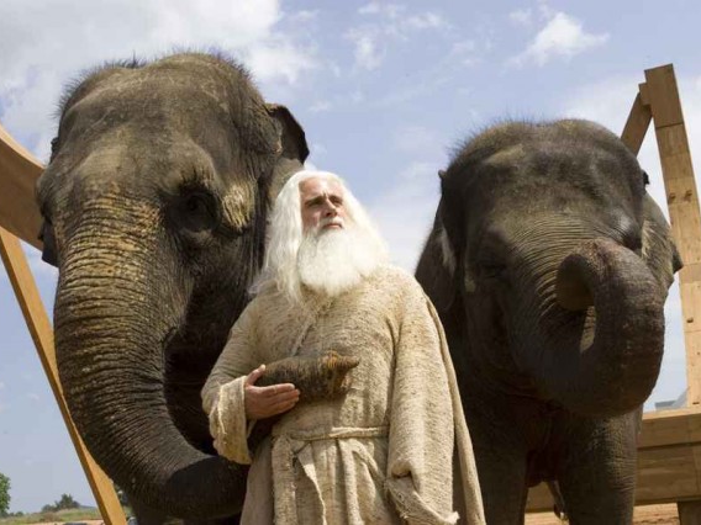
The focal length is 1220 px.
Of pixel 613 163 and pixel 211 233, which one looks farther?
pixel 613 163

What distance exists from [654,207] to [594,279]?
187 centimetres

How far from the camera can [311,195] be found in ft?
11.3

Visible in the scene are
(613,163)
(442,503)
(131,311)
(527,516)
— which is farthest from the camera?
(527,516)

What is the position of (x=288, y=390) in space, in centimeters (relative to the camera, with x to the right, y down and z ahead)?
(-16, 32, 308)

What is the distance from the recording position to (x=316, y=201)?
3.45 m

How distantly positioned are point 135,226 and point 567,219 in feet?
6.70

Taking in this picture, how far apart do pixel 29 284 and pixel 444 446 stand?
4052mm

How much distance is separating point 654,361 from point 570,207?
1.28 meters

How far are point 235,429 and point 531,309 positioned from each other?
2015 millimetres

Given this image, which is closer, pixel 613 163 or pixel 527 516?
pixel 613 163

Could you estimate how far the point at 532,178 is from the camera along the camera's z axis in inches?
215

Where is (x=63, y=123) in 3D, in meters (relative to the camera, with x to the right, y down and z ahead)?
(-1.10, -0.53, 4.65)

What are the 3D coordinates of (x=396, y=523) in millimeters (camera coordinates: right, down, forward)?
(117, 657, 3066)

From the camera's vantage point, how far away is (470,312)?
5493 millimetres

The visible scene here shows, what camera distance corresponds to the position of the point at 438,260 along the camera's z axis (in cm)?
588

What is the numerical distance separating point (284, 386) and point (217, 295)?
1.35 metres

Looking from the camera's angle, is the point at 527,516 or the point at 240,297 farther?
the point at 527,516

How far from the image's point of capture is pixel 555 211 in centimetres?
524

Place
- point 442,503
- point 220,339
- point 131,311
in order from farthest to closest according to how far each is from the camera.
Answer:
1. point 220,339
2. point 131,311
3. point 442,503

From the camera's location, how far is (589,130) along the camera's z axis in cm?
574

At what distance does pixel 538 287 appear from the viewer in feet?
16.0

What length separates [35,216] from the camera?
595cm
